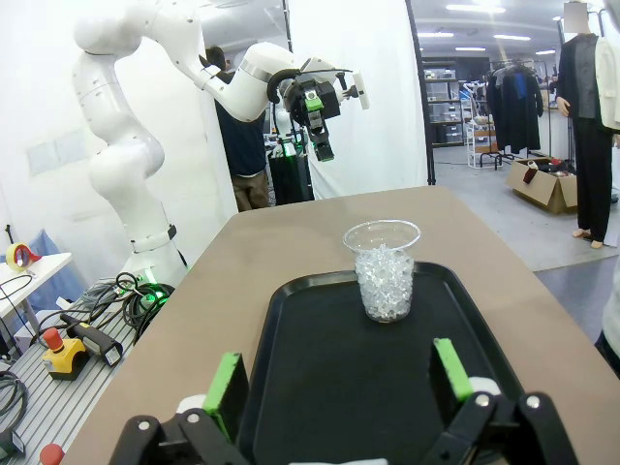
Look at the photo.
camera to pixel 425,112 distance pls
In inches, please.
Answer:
Roughly 88.6 in from the viewpoint.
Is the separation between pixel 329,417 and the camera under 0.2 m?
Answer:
nope
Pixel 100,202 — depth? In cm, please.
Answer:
It's roughly 189.9 cm from the lens.
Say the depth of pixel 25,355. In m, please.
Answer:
Roughly 0.637 m.
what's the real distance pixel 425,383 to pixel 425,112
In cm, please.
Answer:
230.9 cm or so.
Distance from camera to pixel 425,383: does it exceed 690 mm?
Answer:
nope
